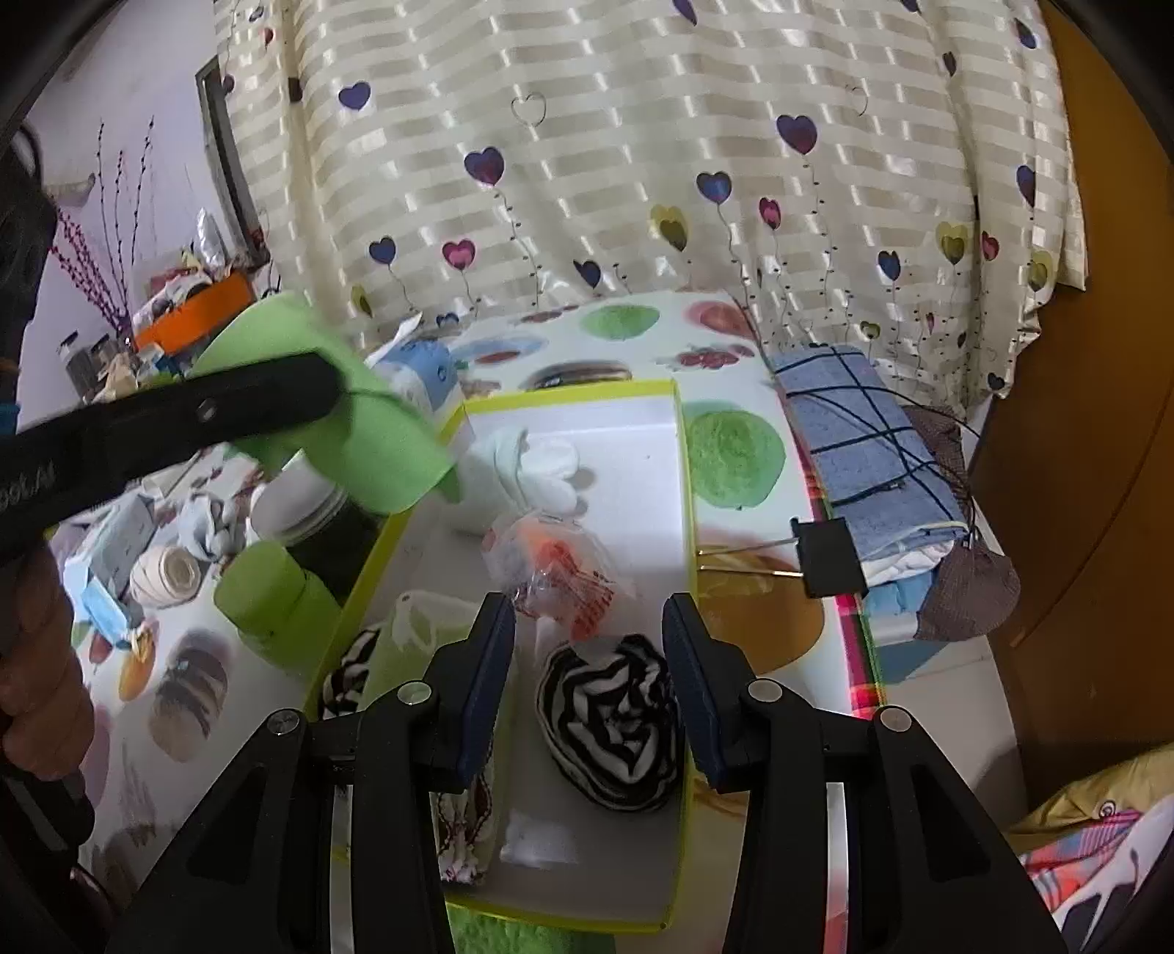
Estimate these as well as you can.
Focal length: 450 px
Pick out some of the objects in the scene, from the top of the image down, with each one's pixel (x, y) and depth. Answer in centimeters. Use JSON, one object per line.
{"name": "folded blue cloth", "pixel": [865, 449], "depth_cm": 49.7}
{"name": "black binder clip", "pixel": [829, 562], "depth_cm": 19.5}
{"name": "folded blue cloth", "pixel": [905, 595], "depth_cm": 47.1}
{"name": "black and white striped cloth", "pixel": [343, 688], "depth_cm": 15.1}
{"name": "black and white striped cloth", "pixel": [610, 721], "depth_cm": 13.6}
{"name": "white box with yellow rim", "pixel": [562, 858], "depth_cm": 11.9}

